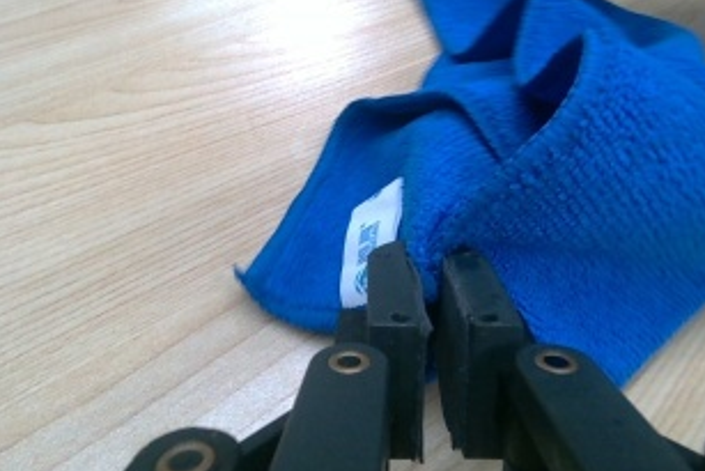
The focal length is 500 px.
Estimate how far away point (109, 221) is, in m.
0.153
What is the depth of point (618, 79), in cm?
10.1
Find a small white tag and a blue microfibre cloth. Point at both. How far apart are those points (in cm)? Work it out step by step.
Small white tag: pixel (377, 214), depth ≈ 13.0 cm
Blue microfibre cloth: pixel (593, 161), depth ≈ 11.4 cm
Gap across the image ≈ 5.0 cm
Depth gap = 13.0 − 11.4 = 1.6 cm
Total distance = √(gap across the image² + depth gap²) = √(5.0² + 1.6²) = 5.2 cm
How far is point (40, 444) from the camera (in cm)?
11.9
